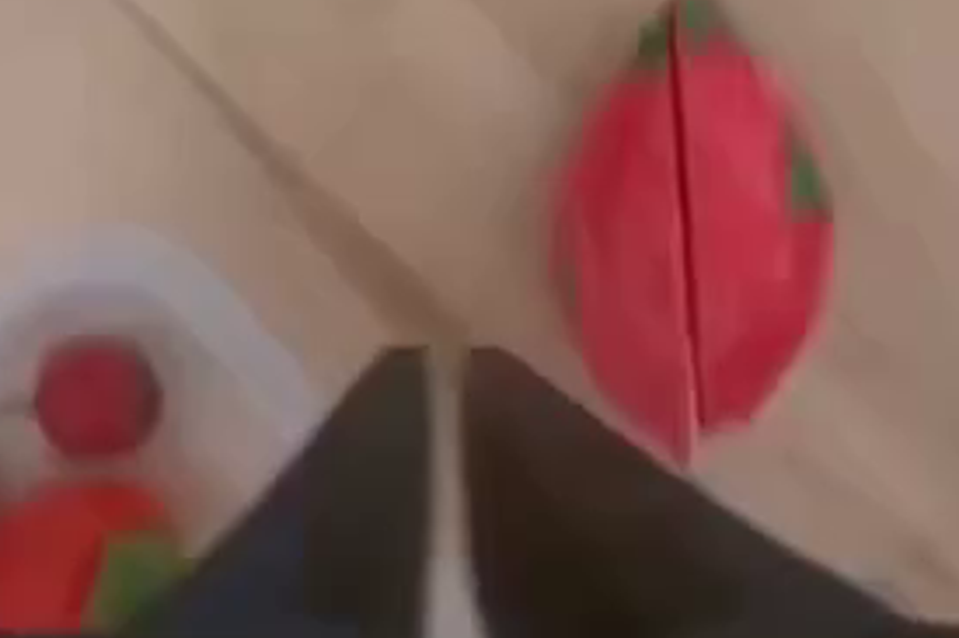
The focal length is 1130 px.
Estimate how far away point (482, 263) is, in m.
0.220
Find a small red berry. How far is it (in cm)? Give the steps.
Location: (99, 395)
Edges: (36, 399), (158, 399)
Size in pixels = 158 - 36 = 122 px
Actual size: about 2.3 cm
Depth = focal length * actual size / size in pixels = 1130 * 2.3 / 122 = 21.3 cm
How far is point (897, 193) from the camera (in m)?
0.219
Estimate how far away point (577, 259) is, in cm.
19.4
